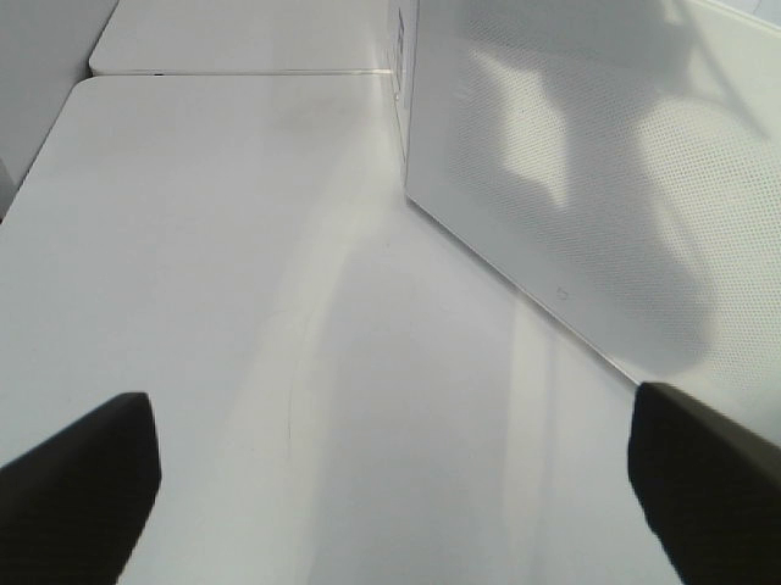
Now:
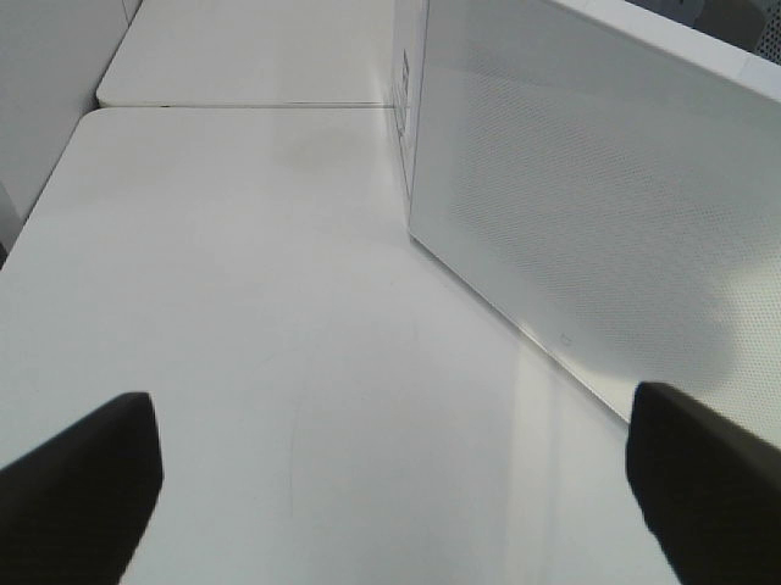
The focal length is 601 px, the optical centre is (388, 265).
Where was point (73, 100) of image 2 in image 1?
[65, 70]
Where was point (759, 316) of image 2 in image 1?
[755, 254]
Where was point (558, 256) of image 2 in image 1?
[554, 208]
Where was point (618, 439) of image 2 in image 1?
[615, 391]
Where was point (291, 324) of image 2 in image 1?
[287, 285]
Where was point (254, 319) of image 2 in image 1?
[251, 281]
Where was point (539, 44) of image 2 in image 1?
out of view
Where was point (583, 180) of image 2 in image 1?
[579, 126]
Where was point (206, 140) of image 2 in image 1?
[200, 107]
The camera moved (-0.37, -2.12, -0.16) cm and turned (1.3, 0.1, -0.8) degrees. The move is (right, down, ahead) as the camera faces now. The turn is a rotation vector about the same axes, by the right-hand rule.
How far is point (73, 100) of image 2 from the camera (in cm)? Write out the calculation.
Match in image 1: (65, 70)
Lens distortion: small
Without the rotation = (65, 70) rotated by (-1.3, -0.1, 0.8) degrees = (69, 80)
Shift in y = 80 - 100 = -20 px
Pixels from centre = 80 - 265 = -185 px
Depth = (focal length × move down - pixels from centre × move ahead) / shift = (601 × (-2.12) - (-185) × (-0.16)) / (-20) = (-1274.12 - 29.6) / (-20) = -1303.72 / (-20) = 65.2 cm
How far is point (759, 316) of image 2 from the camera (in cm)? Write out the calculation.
Match in image 1: (755, 254)
Lens distortion: small
Without the rotation = (755, 254) rotated by (-1.3, -0.1, 0.8) degrees = (754, 273)
Shift in y = 273 - 316 = -43 px
Pixels from centre = 273 - 265 = 8 px
Depth = (focal length × move down - pixels from centre × move ahead) / shift = (601 × (-2.12) - 8 × (-0.16)) / (-43) = (-1274.12 - (-1.28)) / (-43) = -1272.84 / (-43) = 29.6 cm
